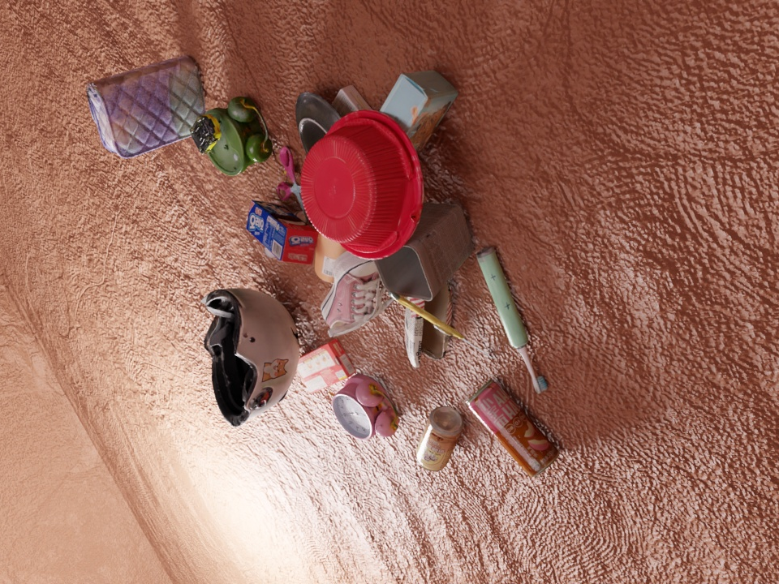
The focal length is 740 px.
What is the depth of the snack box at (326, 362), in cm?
142.8
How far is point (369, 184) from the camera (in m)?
0.915
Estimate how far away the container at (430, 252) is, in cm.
101.6
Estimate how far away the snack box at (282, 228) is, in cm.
122.4
